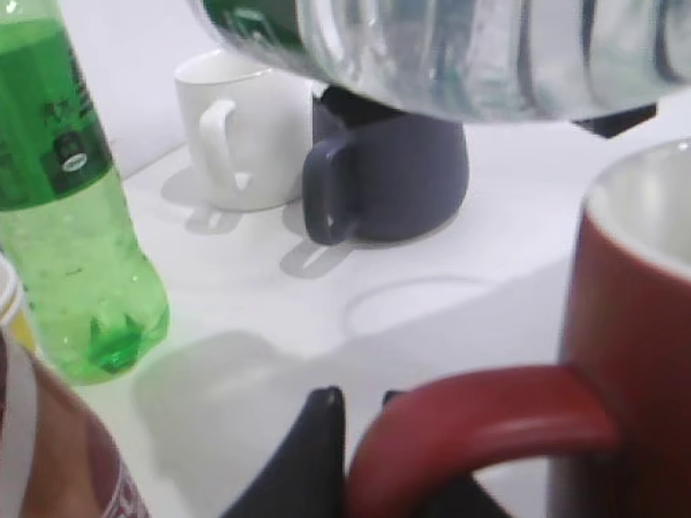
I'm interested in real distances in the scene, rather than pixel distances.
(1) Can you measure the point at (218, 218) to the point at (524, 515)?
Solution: 10.8 inches
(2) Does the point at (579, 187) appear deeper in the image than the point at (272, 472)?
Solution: yes
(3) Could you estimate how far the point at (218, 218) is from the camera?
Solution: 16.7 inches
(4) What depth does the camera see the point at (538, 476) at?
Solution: 8.9 inches
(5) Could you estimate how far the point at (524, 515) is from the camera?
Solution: 8.4 inches
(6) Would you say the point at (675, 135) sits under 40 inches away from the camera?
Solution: yes
